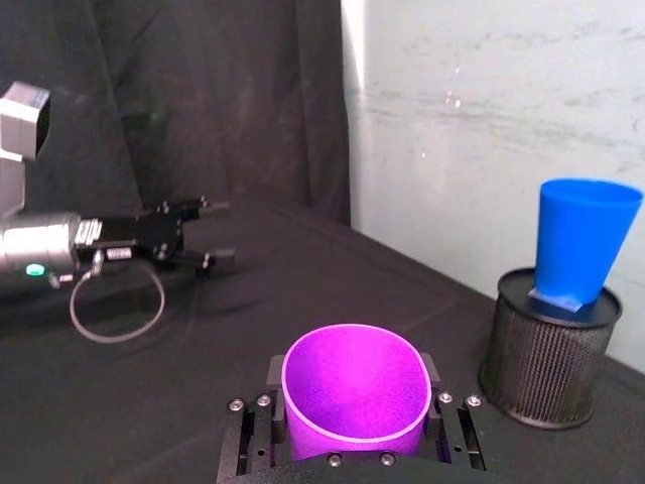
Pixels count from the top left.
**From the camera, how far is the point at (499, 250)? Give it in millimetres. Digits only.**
763

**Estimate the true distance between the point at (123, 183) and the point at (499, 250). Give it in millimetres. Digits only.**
742

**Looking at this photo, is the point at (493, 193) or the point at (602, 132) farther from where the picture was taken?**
point at (493, 193)

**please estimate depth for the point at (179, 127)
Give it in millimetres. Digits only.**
822

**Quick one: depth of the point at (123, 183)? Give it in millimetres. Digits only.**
771

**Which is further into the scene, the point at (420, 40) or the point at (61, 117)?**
point at (420, 40)

